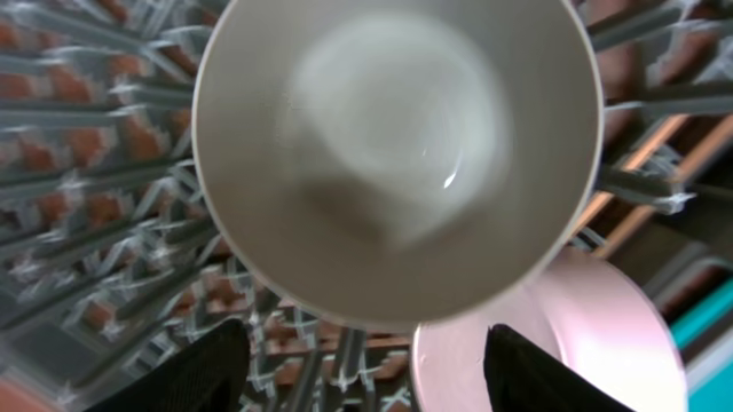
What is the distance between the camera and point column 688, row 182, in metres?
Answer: 0.213 metres.
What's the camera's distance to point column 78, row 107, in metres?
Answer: 0.229 metres.
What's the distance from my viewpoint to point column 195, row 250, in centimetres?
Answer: 25.2 centimetres.
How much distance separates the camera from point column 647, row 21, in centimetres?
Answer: 19.4 centimetres.
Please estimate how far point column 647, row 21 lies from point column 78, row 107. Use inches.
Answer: 13.0 inches.
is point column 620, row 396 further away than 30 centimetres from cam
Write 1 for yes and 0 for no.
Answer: 0
